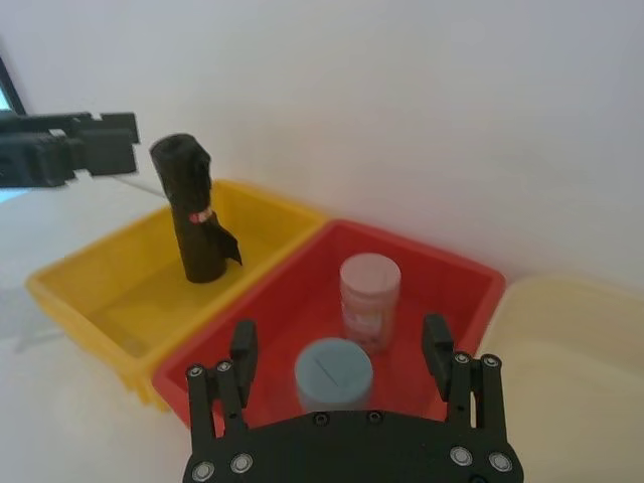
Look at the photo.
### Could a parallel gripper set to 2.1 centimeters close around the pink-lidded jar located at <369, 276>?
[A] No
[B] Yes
A

